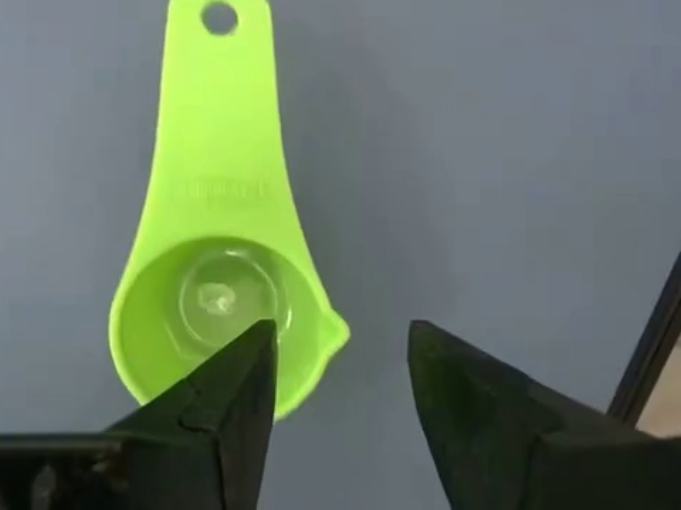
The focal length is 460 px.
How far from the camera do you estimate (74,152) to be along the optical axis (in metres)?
0.149

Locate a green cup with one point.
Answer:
(222, 306)

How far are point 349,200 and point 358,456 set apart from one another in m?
0.112

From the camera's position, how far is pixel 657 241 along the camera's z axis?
211 mm

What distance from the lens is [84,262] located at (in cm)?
15.7

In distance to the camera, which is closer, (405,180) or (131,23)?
(131,23)

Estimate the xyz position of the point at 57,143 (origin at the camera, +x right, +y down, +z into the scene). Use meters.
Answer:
(-0.095, -0.038, 0.147)

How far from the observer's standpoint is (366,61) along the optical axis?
0.165 m

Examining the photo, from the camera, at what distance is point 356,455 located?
201mm

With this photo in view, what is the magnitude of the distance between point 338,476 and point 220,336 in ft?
0.324

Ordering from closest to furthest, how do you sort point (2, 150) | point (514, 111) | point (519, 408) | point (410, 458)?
point (519, 408), point (2, 150), point (514, 111), point (410, 458)

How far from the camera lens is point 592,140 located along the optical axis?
0.634 feet

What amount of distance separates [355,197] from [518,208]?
6.9 centimetres

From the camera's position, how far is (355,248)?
179 millimetres

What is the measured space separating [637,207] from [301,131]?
0.486 ft

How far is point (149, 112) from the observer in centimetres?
15.1

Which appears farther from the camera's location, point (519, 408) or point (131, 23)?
point (131, 23)

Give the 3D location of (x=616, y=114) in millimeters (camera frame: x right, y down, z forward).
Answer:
(110, -57, 193)
